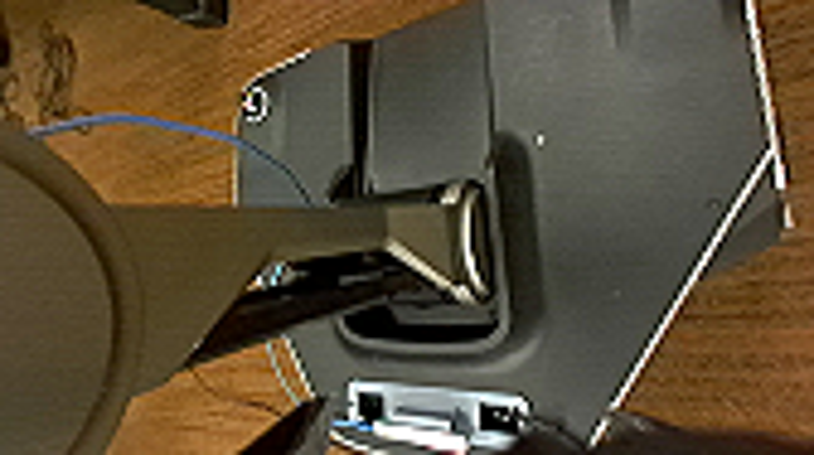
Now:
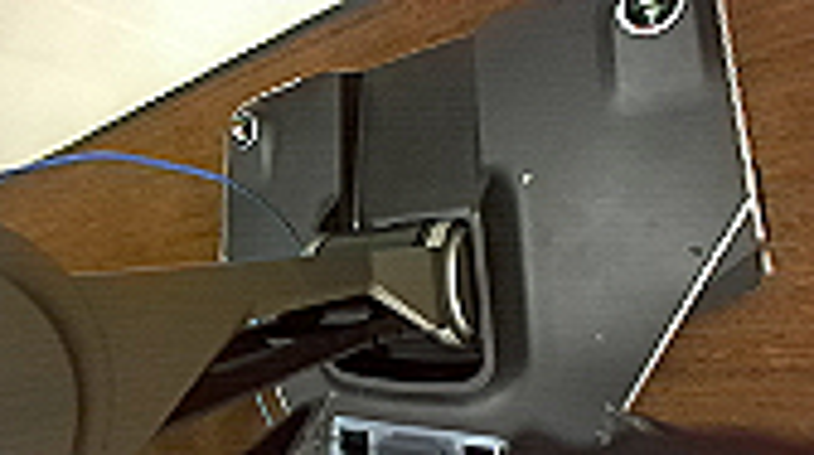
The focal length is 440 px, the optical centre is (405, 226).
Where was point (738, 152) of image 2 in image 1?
[758, 98]
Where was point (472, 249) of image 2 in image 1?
[486, 208]
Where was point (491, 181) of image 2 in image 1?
[506, 143]
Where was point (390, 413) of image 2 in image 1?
[406, 376]
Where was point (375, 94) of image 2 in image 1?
[385, 60]
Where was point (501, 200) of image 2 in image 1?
[515, 162]
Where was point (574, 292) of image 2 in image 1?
[589, 250]
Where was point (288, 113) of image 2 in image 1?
[297, 85]
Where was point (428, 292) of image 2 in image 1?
[443, 249]
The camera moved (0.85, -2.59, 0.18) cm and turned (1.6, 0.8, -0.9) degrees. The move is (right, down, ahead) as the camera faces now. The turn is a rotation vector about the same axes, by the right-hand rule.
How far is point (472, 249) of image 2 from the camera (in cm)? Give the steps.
Match in image 1: (486, 208)
Lens distortion: small
Without the rotation = (486, 208) rotated by (-1.6, -0.8, 0.9) degrees = (480, 222)
Disparity in y = 222 - 249 = -27 px
Pixels from centre = 222 - 226 = -4 px
Depth = (focal length * move down - pixels from centre * move ahead) / disparity = (440 * (-2.59) - (-4) * 0.18) / (-27) = (-1139.6 - (-0.72)) / (-27) = -1138.88 / (-27) = 42.2 cm
